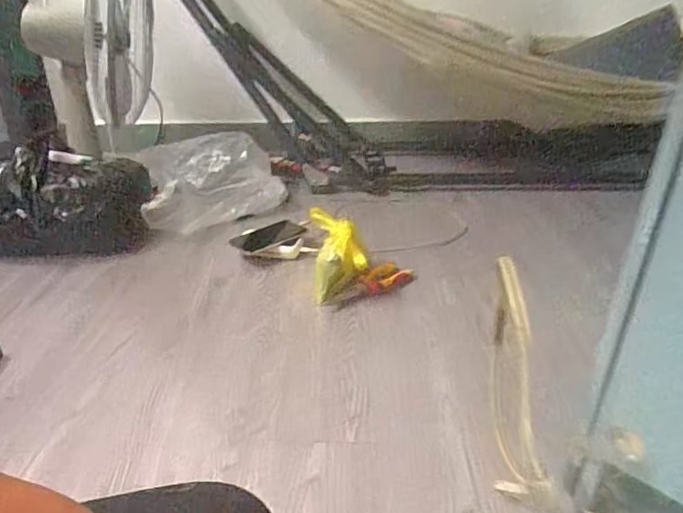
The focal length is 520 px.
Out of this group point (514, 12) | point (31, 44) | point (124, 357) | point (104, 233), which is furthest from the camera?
point (31, 44)

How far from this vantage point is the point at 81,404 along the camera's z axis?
27.86 inches

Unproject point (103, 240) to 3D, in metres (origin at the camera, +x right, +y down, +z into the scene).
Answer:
(-0.495, -0.032, 1.041)

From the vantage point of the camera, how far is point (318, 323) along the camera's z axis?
86.7cm

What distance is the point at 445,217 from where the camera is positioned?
134.1 cm

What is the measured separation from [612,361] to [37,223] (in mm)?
1095

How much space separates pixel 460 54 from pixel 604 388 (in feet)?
4.102

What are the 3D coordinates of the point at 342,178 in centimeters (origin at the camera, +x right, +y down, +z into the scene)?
(0.1, -21.0, 138.9)

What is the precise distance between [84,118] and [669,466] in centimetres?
176.6

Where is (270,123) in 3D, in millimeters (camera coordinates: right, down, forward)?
(-222, -410, 1584)

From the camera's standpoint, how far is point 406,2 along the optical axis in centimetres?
111.8

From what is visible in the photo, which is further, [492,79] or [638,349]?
[492,79]

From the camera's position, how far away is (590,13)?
1315 millimetres

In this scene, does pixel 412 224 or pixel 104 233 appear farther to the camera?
pixel 412 224

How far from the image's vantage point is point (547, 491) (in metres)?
0.194

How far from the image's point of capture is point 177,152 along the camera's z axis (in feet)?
4.336

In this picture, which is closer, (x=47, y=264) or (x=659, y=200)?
(x=659, y=200)

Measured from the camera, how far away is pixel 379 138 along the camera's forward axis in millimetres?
1552

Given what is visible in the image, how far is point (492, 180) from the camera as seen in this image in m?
1.495

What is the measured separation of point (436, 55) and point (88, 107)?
1053 mm

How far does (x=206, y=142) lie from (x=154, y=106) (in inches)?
18.11

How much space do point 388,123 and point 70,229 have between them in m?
1.029

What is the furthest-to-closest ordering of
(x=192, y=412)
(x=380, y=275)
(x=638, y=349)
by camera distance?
(x=380, y=275) → (x=192, y=412) → (x=638, y=349)
